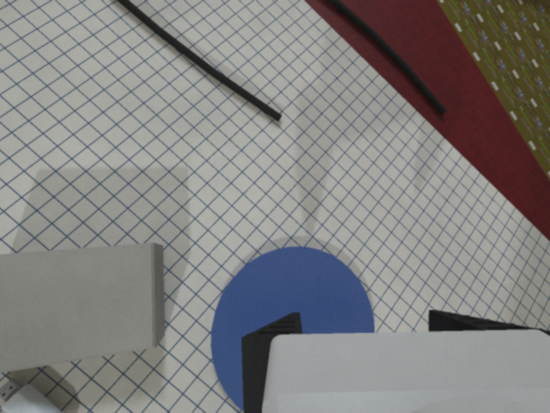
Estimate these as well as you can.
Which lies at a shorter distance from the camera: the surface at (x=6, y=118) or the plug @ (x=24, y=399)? The plug @ (x=24, y=399).
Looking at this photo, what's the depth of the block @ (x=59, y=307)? About 0.137 m.
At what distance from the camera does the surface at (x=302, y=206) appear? About 0.195 m.
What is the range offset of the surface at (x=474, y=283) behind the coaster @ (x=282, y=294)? About 0.030 m.
